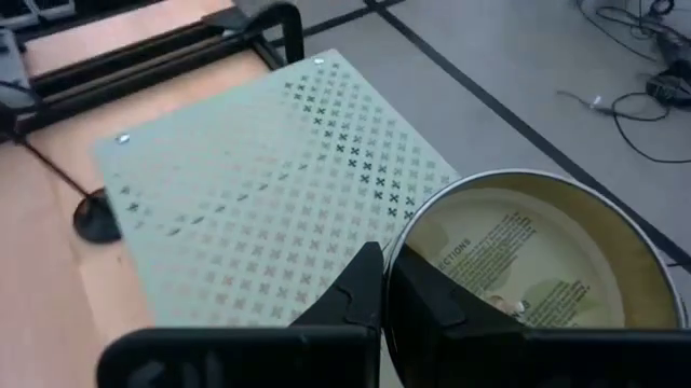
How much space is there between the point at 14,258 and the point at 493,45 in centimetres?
218.2

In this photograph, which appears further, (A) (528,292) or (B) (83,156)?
(B) (83,156)

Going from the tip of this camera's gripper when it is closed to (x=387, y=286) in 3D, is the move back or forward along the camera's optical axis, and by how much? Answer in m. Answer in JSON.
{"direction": "back", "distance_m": 0.020}

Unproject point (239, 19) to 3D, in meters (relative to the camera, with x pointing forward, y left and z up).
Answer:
(0.497, 0.156, 0.254)

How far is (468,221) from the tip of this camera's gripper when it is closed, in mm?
39

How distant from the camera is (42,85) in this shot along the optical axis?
42.4 cm

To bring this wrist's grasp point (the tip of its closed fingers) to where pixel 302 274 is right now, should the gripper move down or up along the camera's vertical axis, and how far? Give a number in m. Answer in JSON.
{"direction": "down", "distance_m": 0.027}

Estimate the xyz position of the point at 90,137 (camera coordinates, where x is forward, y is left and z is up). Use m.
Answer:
(0.415, 0.309, 0.072)

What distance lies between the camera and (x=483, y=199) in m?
0.13

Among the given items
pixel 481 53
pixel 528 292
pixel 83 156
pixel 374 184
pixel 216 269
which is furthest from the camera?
pixel 481 53

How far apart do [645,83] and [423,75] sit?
1199 mm

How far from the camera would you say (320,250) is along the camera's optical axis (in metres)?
0.22

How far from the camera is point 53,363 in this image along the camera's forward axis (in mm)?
295

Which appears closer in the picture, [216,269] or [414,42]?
[216,269]

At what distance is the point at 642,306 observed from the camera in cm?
11.8

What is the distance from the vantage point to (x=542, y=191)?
0.12 m

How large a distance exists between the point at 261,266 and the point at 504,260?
13.7 centimetres

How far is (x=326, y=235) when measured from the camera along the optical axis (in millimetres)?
221

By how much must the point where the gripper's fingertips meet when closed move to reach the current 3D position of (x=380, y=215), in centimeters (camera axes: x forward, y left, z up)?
(12.0, -1.0, 0.7)

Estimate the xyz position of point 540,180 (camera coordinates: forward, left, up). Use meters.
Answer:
(0.121, -0.067, 0.006)

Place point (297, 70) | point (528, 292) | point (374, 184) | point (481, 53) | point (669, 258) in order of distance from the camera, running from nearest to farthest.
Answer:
point (528, 292), point (374, 184), point (297, 70), point (669, 258), point (481, 53)

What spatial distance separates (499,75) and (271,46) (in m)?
1.66

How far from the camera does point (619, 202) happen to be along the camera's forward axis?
1.45 meters

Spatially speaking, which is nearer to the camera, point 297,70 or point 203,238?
point 203,238

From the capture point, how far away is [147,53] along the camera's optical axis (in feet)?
1.52

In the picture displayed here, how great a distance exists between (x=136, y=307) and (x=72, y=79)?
316mm

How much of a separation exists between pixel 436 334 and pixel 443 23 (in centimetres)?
231.0
